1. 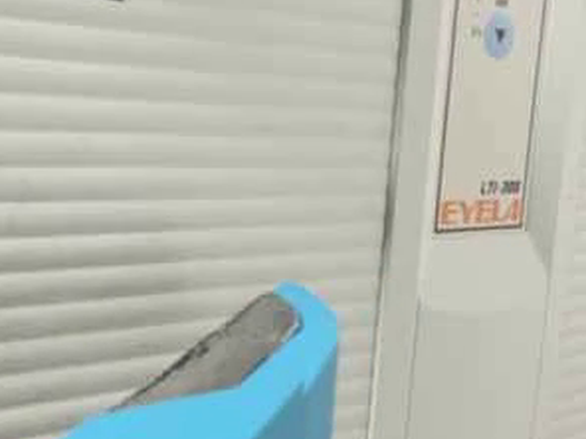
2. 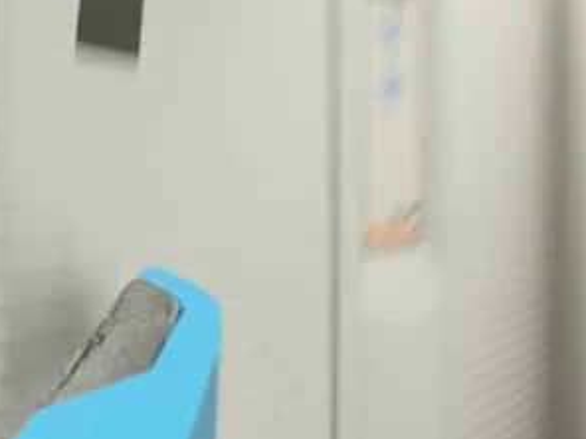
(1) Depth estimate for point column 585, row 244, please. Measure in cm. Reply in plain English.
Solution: Its depth is about 42.6 cm.
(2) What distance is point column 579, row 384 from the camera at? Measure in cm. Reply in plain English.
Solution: 43.0 cm from the camera.
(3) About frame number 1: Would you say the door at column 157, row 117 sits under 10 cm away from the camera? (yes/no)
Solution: No.
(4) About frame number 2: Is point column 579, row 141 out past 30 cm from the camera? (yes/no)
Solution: Yes.
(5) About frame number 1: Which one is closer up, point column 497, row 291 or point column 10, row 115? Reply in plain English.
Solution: Point column 10, row 115 is closer to the camera.
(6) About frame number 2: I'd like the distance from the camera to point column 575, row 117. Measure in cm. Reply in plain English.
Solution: The depth is 42.9 cm.
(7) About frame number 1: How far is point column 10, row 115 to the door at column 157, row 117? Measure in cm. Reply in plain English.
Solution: My estimate is 3.3 cm.
